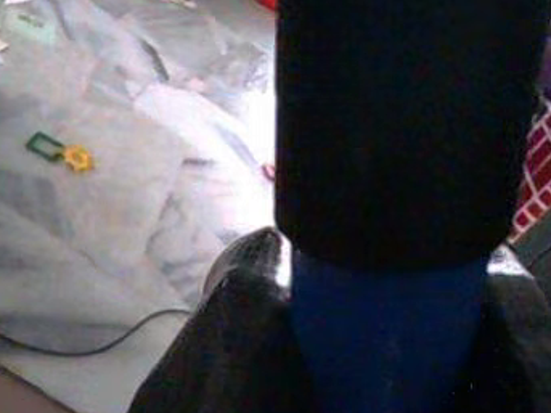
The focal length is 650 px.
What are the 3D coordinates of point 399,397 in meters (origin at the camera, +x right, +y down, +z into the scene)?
(0.013, 0.020, 0.068)

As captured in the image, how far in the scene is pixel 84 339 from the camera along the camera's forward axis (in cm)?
113.1

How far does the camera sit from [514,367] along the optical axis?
63 millimetres

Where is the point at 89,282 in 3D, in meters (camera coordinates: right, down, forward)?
(-0.346, 0.142, 1.230)

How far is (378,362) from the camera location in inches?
2.57

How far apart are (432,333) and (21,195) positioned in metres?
1.328

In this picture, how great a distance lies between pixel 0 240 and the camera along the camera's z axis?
118.3 cm

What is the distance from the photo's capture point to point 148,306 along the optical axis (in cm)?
127.2

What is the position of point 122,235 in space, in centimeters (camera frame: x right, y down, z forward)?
(-31.5, 6.1, 137.1)

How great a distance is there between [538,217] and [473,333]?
0.768 meters

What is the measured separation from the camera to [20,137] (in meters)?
1.404

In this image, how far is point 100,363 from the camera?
111.3 centimetres

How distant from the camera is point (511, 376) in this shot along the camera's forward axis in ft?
0.207

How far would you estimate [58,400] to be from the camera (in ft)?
3.361
